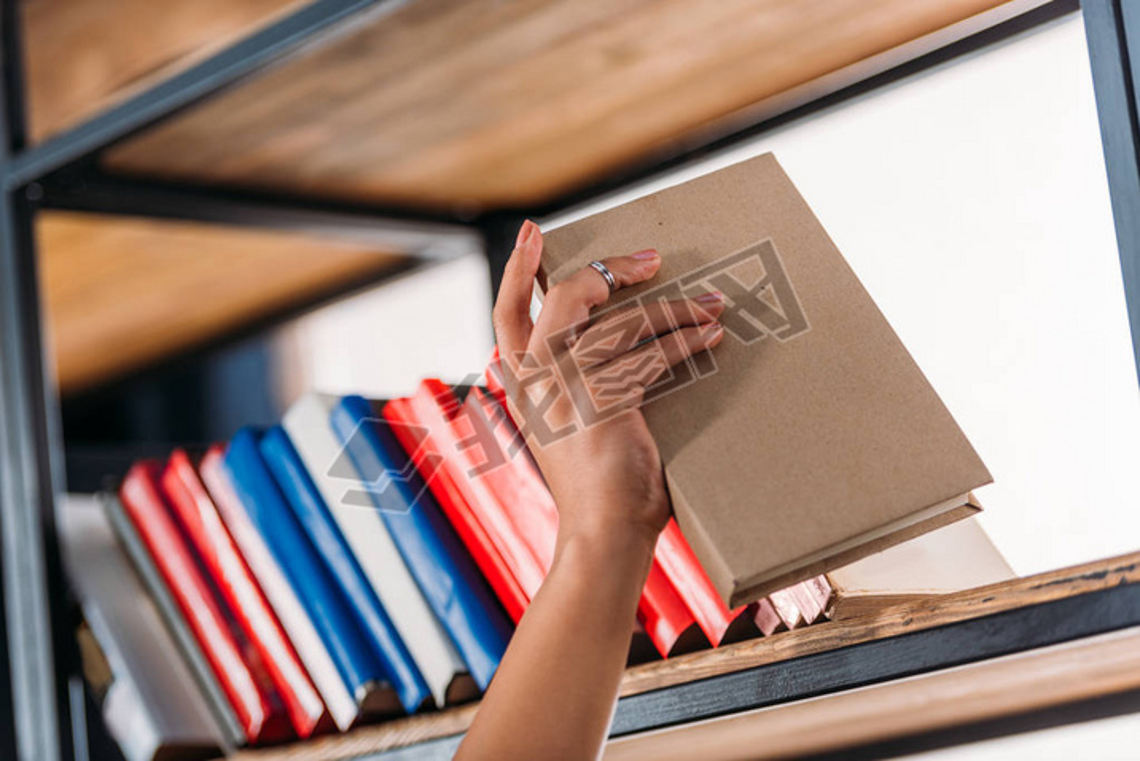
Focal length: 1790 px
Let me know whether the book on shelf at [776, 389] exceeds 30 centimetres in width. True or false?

false

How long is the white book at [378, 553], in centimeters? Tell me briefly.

It's about 21.4 centimetres long.

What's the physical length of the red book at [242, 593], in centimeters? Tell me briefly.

Somewhere around 20.7 centimetres.

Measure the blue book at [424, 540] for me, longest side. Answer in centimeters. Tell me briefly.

Around 19.2 centimetres long.

